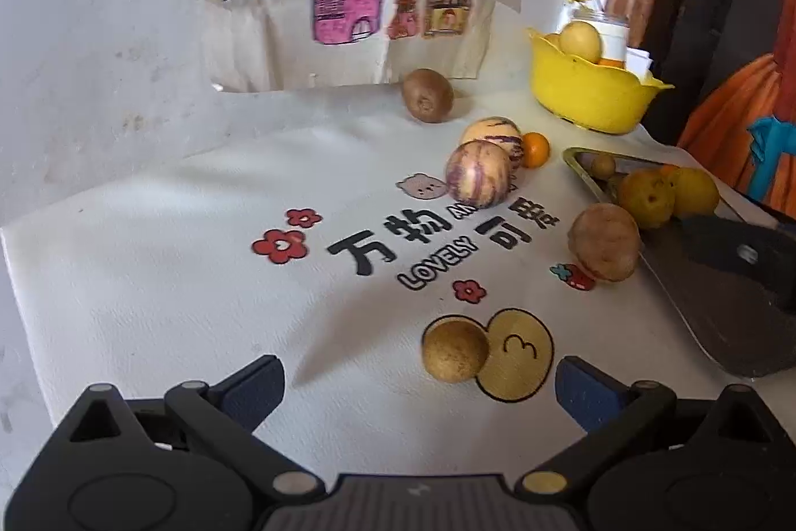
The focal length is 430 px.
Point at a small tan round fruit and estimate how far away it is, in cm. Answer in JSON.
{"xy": [455, 351], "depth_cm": 16.6}
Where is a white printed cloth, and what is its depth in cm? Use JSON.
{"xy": [158, 272], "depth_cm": 19.0}
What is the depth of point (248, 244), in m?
0.222
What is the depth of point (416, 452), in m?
0.149
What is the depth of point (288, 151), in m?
0.313
